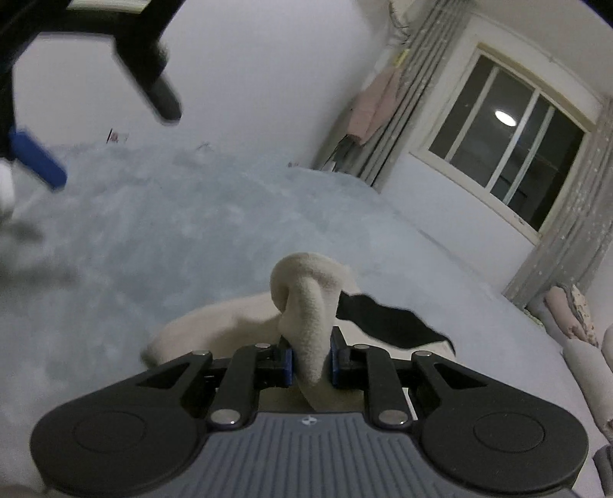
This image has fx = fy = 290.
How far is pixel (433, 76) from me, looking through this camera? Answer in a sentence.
Relative to the camera, pixel (433, 76) sits at a depth of 6 feet.
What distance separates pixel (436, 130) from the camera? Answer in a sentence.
The camera is separated from pixel (436, 130) by 7 feet.
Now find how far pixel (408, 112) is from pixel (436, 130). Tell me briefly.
Straight-line distance, pixel (436, 130) to pixel (408, 112): 1 foot.
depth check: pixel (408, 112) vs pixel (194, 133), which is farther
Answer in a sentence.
Between pixel (408, 112) and pixel (194, 133), the object deeper in the scene is pixel (408, 112).
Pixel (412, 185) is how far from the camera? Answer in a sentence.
From the viewpoint of this photo, pixel (412, 185) is 7 feet away.
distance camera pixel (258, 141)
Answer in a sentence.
In this image, the depth of pixel (258, 141) is roughly 5 feet.
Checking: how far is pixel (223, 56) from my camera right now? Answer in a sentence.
The estimated depth of pixel (223, 56) from the camera is 3 feet.
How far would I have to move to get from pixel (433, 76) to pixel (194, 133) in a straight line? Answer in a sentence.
Measured in 3D, the distance from pixel (433, 76) to pixel (194, 133) is 7 feet.
